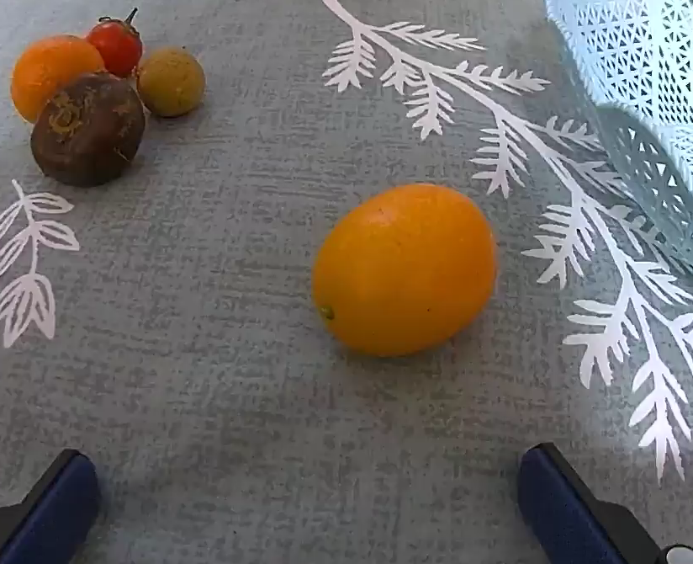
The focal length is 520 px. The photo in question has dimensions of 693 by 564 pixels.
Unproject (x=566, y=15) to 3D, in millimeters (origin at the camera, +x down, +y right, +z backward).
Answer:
(-99, 83, -162)

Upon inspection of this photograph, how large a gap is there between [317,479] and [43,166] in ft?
0.450

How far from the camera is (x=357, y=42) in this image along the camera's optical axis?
215 millimetres

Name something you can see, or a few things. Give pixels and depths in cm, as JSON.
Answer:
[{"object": "oval orange", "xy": [403, 268], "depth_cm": 10.8}, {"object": "brown fruit", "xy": [88, 141], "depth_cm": 14.8}, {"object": "tomato", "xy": [114, 45], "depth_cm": 18.8}, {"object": "small fruit", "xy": [171, 82], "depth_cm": 17.3}]

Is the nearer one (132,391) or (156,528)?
(156,528)

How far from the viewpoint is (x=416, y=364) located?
0.410 ft

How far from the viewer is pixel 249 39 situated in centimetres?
21.8

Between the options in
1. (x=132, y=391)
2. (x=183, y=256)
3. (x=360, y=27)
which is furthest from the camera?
(x=360, y=27)

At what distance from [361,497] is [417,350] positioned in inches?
1.41

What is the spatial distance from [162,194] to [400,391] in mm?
97

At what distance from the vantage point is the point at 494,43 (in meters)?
0.225

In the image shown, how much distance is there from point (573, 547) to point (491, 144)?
0.138 m

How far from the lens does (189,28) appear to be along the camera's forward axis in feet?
0.744

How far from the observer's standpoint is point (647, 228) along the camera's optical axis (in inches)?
6.28

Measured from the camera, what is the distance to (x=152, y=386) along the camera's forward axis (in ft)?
0.388

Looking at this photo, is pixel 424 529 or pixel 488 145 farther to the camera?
pixel 488 145

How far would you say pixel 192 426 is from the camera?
0.369 feet

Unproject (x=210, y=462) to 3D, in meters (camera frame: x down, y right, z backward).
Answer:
(0.040, -0.030, -0.108)
